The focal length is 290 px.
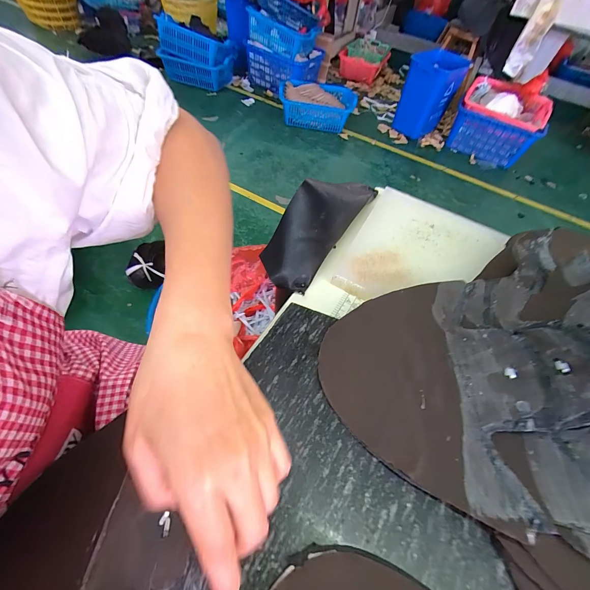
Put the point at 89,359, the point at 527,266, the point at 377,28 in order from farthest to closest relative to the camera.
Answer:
1. the point at 377,28
2. the point at 89,359
3. the point at 527,266

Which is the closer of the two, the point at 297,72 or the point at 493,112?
the point at 493,112

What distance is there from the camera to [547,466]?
0.643ft

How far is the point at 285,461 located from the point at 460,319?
20.7cm

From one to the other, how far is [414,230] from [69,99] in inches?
13.79

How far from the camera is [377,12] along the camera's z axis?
6.346 feet

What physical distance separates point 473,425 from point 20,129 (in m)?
0.341

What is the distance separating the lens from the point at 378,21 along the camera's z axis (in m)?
2.003

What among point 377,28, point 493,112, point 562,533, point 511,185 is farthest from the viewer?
point 377,28

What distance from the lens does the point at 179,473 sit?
134 mm

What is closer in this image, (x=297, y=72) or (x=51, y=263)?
(x=51, y=263)

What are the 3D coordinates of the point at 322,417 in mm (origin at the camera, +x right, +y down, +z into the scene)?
(23, 101, 235)

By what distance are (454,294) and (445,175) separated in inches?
68.22

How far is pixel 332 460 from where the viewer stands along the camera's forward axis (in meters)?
0.218

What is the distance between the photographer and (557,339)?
0.753 feet

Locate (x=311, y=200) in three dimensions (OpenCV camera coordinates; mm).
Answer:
(19, -108, 328)

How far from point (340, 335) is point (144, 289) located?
3.494 ft

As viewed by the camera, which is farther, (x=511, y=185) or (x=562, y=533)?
(x=511, y=185)

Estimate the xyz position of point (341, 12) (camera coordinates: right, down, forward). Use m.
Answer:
(0.325, -1.974, 1.996)

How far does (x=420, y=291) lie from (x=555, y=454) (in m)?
0.159

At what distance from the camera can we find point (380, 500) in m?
0.206

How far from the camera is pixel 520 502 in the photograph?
7.43 inches

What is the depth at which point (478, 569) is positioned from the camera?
0.624ft
